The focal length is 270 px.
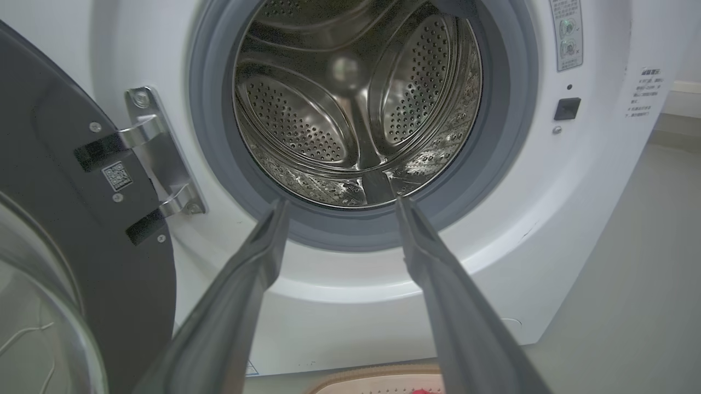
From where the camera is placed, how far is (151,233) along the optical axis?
0.805 feet

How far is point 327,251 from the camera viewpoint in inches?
14.26

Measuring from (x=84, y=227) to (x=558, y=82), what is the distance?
426mm

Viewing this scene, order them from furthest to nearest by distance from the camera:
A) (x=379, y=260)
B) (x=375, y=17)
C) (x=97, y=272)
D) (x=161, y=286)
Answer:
(x=375, y=17), (x=379, y=260), (x=161, y=286), (x=97, y=272)

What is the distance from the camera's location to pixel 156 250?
25.1 centimetres

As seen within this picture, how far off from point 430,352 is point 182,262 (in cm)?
43.5

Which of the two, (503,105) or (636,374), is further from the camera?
(636,374)

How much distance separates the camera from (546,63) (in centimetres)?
24.6

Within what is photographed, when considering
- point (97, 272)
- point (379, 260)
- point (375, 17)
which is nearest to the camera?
point (97, 272)

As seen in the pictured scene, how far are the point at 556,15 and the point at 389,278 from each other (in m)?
0.35

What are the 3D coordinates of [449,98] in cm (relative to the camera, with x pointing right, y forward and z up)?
(23.6, 62.5, 21.4)

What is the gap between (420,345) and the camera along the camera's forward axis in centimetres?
46.9

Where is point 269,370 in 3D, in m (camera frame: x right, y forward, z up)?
(-0.146, 0.495, -0.336)

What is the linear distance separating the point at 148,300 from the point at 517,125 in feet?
1.30

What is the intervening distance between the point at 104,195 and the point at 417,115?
0.60 m

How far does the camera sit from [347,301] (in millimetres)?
388

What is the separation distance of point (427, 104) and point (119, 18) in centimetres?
58.1

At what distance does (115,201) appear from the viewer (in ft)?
0.70

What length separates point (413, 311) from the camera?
0.41m

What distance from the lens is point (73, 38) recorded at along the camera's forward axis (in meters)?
0.20

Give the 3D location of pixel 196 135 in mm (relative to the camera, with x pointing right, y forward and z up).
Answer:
(-150, 264, 54)

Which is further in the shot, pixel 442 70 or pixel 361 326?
pixel 442 70

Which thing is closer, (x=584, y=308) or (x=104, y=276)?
(x=104, y=276)
